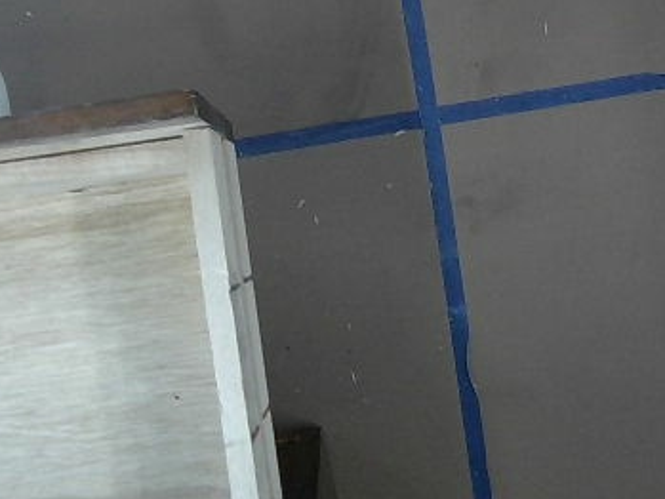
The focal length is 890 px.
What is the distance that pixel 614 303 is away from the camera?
46.5 cm

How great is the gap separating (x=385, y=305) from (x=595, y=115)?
147 mm

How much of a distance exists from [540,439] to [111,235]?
25.8 centimetres

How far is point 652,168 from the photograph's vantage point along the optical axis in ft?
1.494

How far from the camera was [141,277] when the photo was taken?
0.349 m

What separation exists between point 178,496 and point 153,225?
0.349 ft

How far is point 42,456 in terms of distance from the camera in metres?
0.352

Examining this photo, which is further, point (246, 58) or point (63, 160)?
point (246, 58)

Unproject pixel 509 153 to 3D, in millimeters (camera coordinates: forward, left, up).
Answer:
(455, -92, 50)

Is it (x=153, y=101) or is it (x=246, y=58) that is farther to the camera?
(x=246, y=58)

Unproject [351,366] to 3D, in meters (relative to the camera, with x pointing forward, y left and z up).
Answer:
(0.471, -0.010, -0.062)

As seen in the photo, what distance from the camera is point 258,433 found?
318 mm

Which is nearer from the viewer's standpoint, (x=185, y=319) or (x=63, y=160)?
(x=63, y=160)

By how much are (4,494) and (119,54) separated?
21.9cm

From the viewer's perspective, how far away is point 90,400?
35.1 cm

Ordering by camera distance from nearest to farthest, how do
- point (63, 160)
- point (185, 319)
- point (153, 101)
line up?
point (153, 101)
point (63, 160)
point (185, 319)

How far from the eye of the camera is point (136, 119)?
0.925 feet

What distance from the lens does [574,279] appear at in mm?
464

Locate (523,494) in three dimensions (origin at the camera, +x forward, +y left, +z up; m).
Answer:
(0.479, -0.103, -0.133)

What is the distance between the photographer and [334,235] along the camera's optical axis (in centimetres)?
46.2

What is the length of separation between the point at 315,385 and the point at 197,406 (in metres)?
0.131

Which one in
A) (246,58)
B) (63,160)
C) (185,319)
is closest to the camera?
(63,160)

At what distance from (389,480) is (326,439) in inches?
1.62
